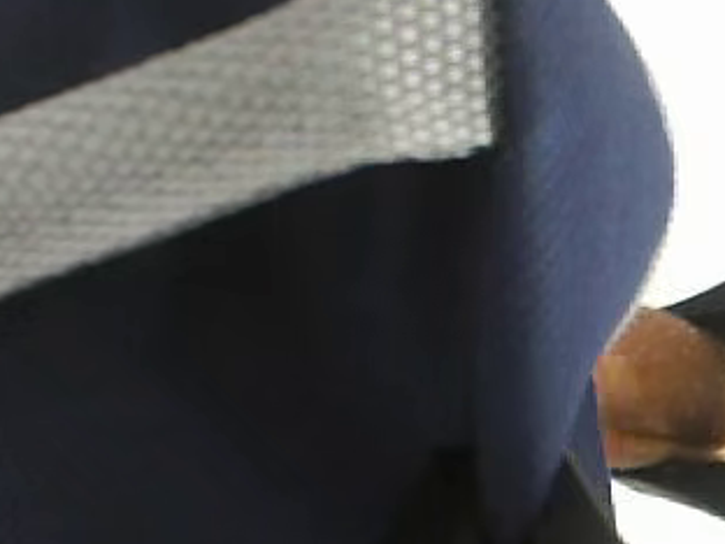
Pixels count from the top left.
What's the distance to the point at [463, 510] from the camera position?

101 millimetres

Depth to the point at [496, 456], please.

108 millimetres

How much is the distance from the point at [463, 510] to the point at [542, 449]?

10 millimetres

